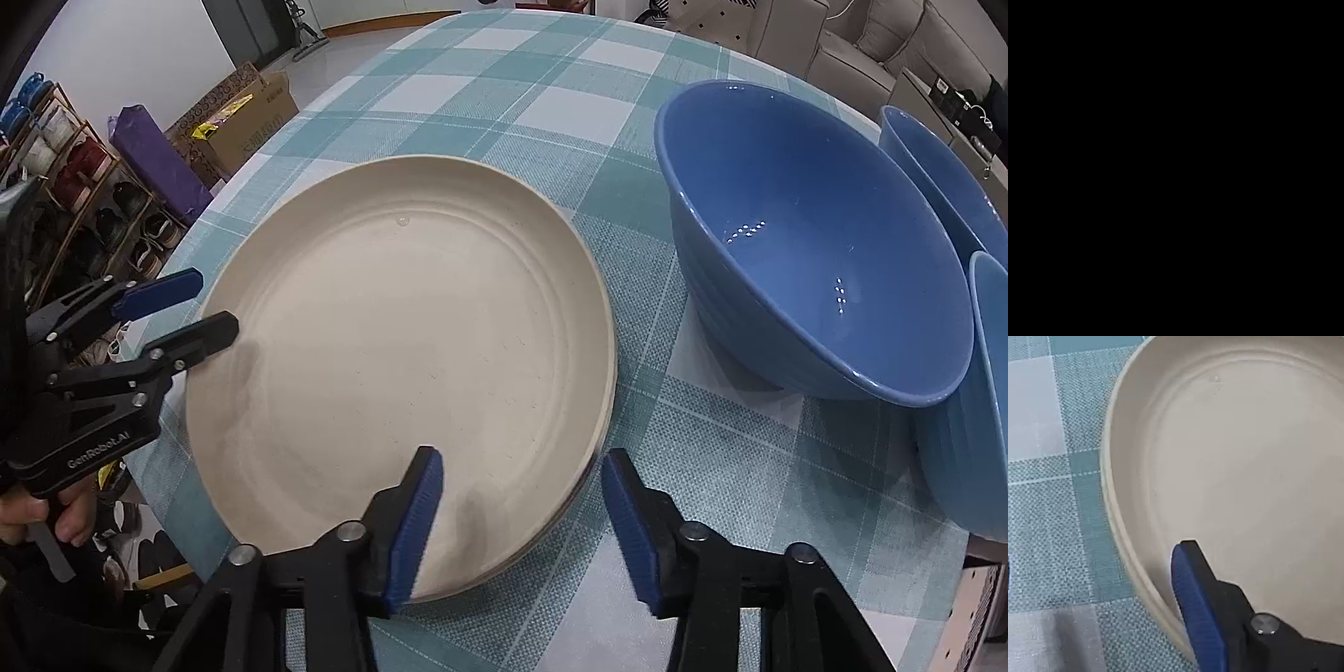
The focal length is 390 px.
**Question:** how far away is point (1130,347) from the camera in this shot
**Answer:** 9.0 inches

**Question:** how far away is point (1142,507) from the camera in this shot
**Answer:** 6.0 inches

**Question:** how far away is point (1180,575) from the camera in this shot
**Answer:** 4.5 inches

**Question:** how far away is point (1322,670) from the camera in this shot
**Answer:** 3.0 inches

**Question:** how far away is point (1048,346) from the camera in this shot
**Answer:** 8.6 inches

